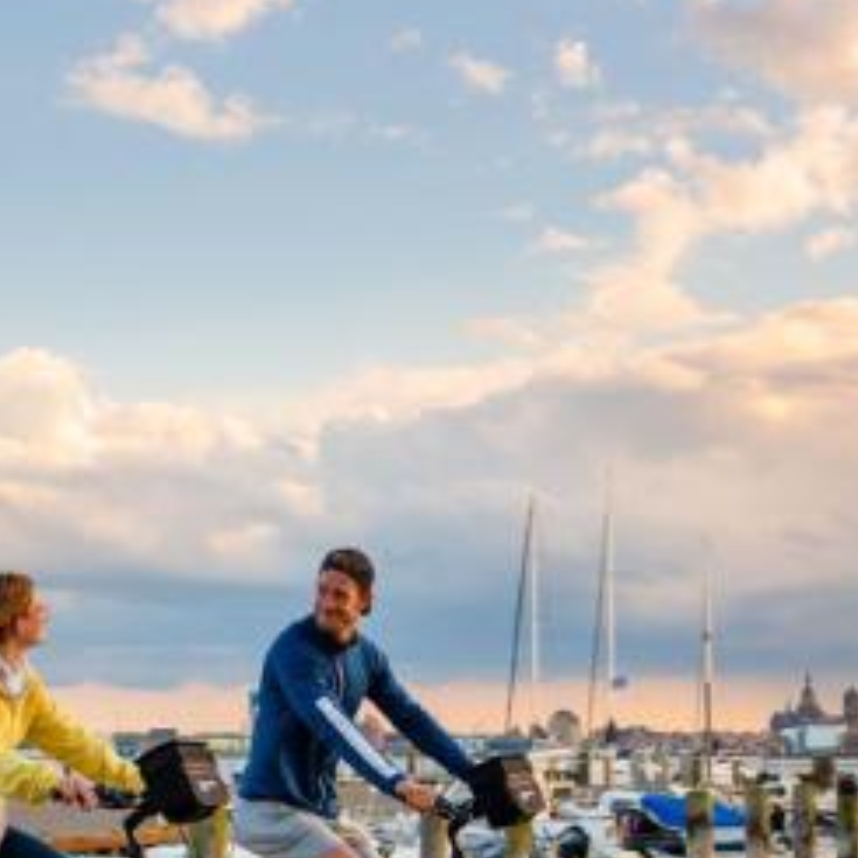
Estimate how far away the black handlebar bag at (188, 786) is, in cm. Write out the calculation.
Edges: (142, 784), (227, 784)
Real span ≈ 28.0 cm
Span in the image = 227 - 142 = 85 px
Focal length ≈ 2210 px
Depth = focal length * real span / span in the image = 2210 * 28.0 / 85 = 728.0 cm
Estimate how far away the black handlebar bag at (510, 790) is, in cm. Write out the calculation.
Edges: (495, 754), (515, 825)
Real span ≈ 26.3 cm
Span in the image = sqrt((515 - 495)^2 + (825 - 754)^2) = 74 px
Depth = focal length * real span / span in the image = 2210 * 26.3 / 74 = 785.4 cm
